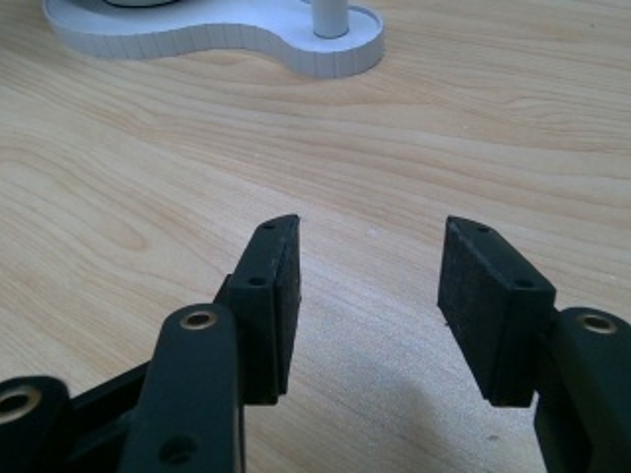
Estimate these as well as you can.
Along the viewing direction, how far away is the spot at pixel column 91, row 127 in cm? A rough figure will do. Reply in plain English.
Looking through the camera, the spot at pixel column 91, row 127 is about 22 cm away.
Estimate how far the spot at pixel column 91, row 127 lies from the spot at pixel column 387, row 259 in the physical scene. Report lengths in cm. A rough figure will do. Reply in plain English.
The distance of the spot at pixel column 387, row 259 from the spot at pixel column 91, row 127 is about 17 cm.
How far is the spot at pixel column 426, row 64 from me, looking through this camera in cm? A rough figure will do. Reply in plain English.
The range from the camera to the spot at pixel column 426, row 64 is 23 cm.
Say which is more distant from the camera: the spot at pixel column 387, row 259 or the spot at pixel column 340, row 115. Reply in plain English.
In terms of distance to the camera, between the spot at pixel column 387, row 259 and the spot at pixel column 340, row 115 the larger belongs to the spot at pixel column 340, row 115.
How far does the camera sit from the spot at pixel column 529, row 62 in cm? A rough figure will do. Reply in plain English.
The spot at pixel column 529, row 62 lies at roughly 23 cm from the camera.
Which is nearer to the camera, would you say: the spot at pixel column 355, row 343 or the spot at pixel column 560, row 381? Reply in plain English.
Of the spot at pixel column 355, row 343 and the spot at pixel column 560, row 381, the shallower in depth is the spot at pixel column 560, row 381.
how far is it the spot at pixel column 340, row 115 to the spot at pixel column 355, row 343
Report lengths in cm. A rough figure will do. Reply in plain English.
Going straight from the spot at pixel column 340, row 115 to the spot at pixel column 355, row 343 covers 12 cm.
